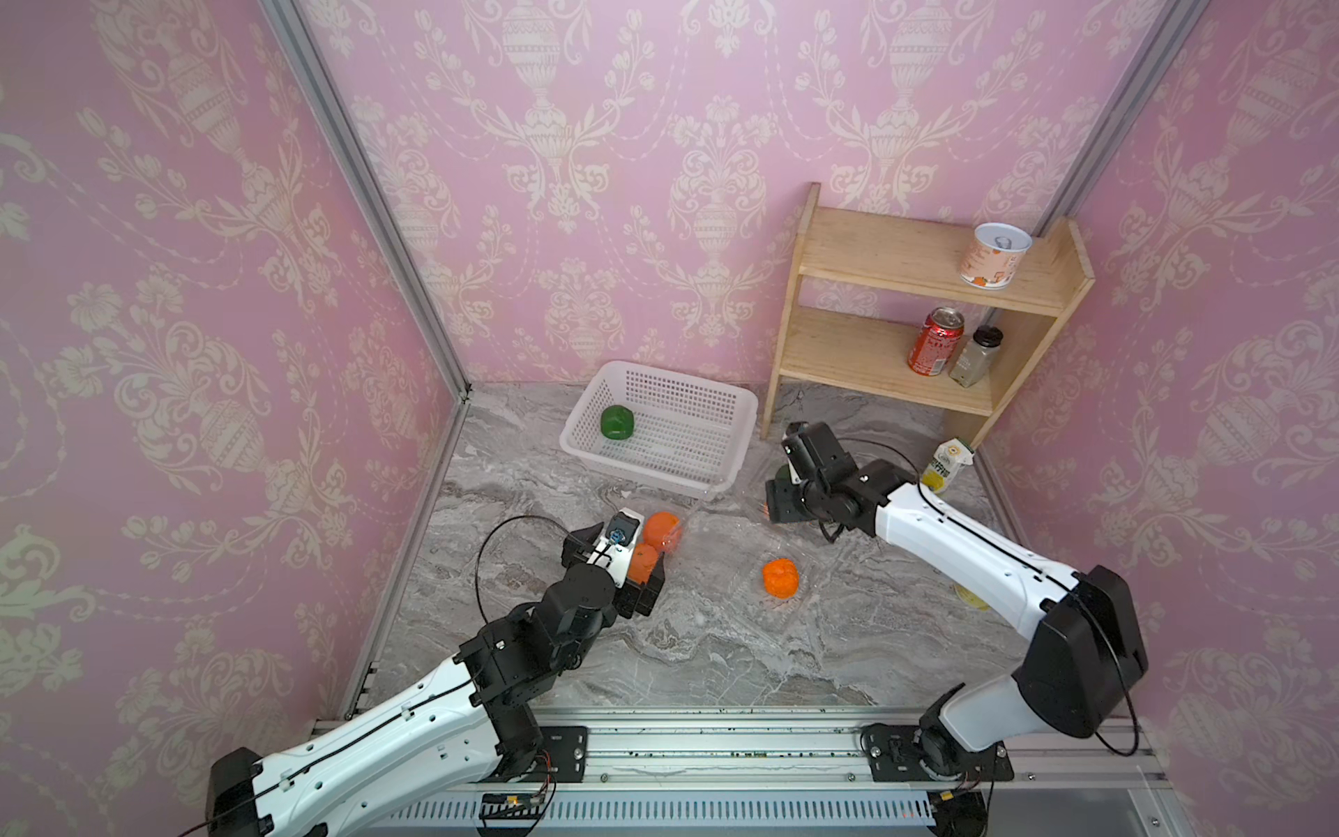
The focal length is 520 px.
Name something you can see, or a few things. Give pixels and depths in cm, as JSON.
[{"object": "red soda can", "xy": [933, 345], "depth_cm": 88.5}, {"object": "wooden two-tier shelf", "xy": [920, 261], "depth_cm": 80.2}, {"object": "glass jar black lid", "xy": [972, 370], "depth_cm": 89.8}, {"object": "white orange paper cup", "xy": [993, 261], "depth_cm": 72.4}]
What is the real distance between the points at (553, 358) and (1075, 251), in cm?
97.8
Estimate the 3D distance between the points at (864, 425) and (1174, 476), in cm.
52.1
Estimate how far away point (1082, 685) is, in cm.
42.2
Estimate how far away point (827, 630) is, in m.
0.872
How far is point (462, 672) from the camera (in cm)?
51.5
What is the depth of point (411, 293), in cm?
102.9
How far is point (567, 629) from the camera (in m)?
0.539
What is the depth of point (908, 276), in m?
0.779
